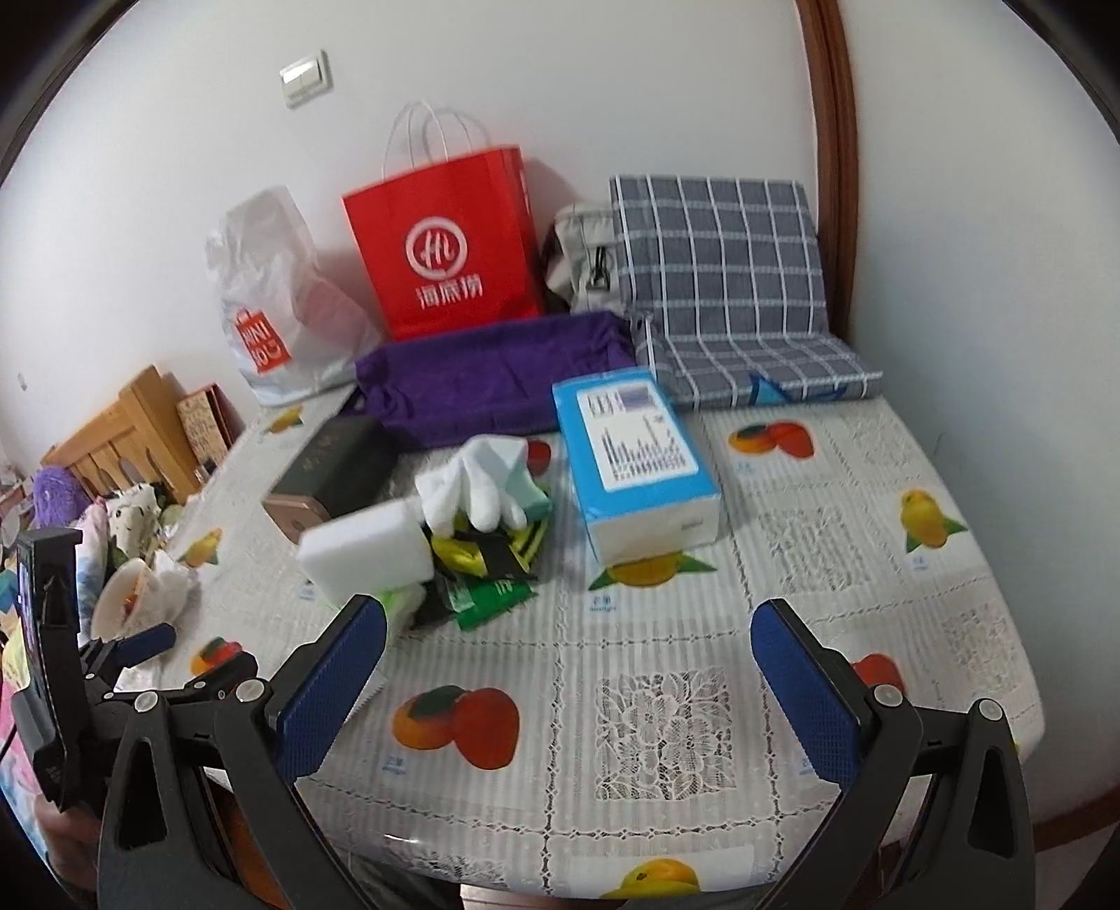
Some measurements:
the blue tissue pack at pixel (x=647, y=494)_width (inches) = 3.4
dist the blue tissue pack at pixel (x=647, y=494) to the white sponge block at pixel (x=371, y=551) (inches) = 6.9
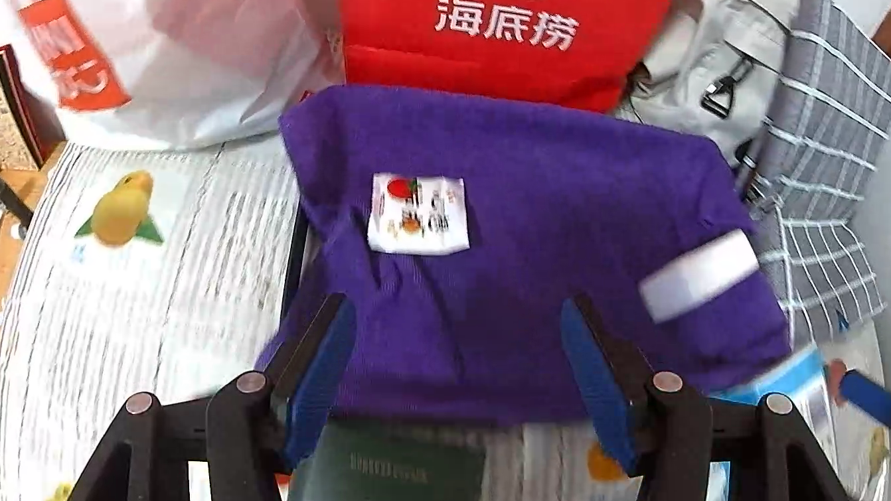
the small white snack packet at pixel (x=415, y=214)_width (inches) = 2.4
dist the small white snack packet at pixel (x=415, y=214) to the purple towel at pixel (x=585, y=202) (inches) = 5.0
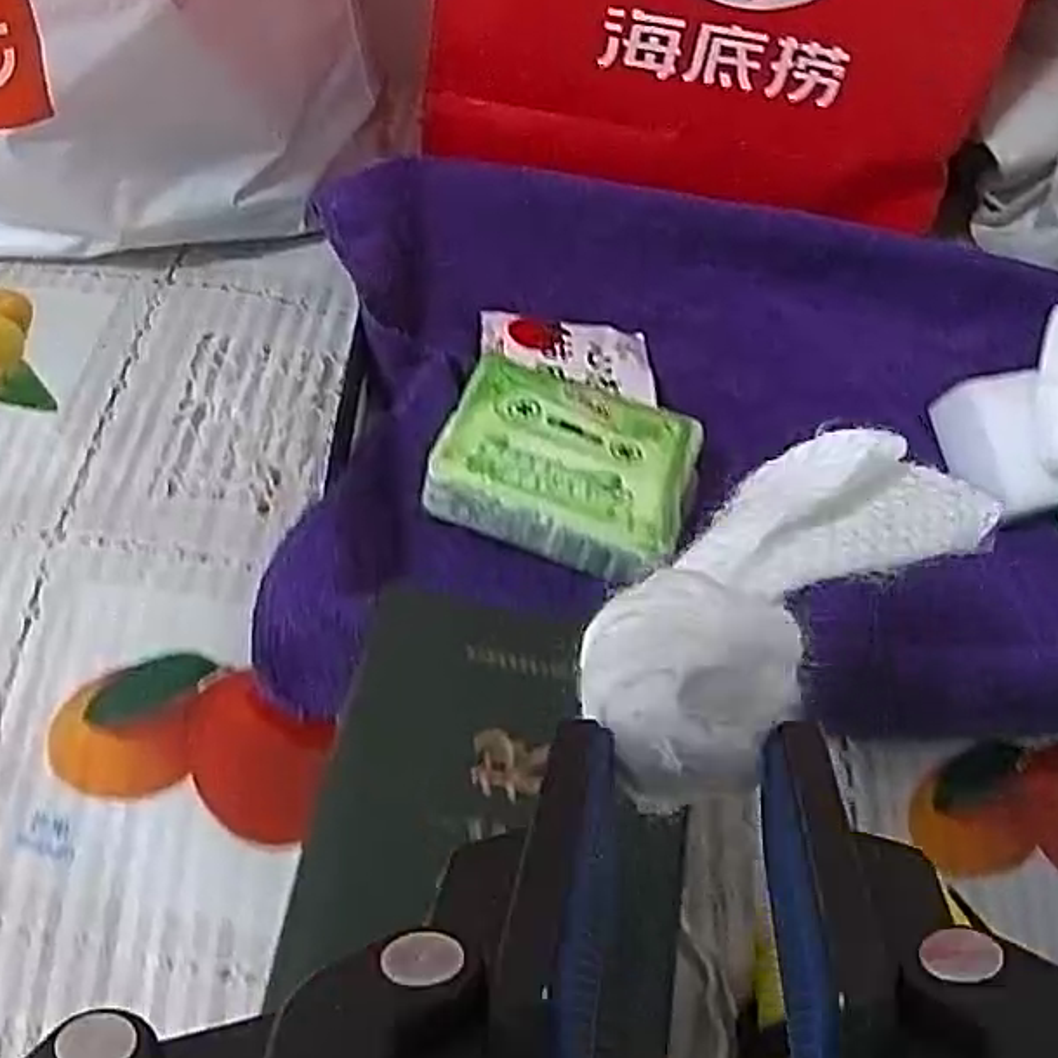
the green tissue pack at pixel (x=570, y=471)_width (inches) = 2.9
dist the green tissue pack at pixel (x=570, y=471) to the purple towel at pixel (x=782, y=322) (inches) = 6.0
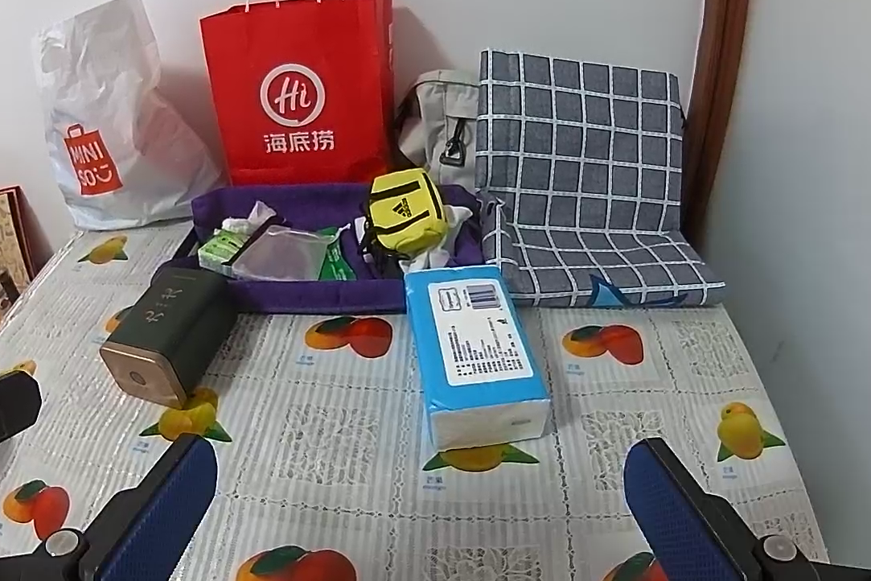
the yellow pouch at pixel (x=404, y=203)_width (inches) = 3.4
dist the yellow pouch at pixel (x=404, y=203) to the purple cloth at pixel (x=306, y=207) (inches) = 6.8
